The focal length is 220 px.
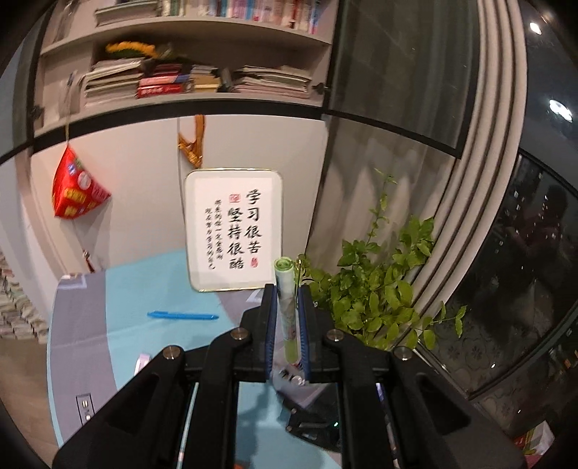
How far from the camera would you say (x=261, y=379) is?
0.066 metres

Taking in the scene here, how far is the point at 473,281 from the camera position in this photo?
3.134 ft

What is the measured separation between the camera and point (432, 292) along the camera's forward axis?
605mm

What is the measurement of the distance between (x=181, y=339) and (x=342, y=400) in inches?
14.43

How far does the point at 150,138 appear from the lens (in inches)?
18.82

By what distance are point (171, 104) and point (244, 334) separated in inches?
25.69

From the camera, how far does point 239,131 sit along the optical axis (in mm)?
613

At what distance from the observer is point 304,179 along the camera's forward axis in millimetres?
851

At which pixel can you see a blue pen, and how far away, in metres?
(182,316), 0.358 metres

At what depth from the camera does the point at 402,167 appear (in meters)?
0.627

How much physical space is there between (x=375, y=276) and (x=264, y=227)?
1.423 ft

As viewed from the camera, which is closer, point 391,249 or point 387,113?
point 387,113

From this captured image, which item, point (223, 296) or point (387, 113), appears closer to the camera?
point (223, 296)

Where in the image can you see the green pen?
[288, 318]

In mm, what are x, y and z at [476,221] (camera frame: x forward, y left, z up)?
(453, -517, 39)

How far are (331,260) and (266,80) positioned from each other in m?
0.865

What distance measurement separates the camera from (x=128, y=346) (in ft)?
0.912

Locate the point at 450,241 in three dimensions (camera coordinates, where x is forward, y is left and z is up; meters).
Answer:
(0.536, -0.476, -0.016)

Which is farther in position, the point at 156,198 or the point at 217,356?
the point at 156,198
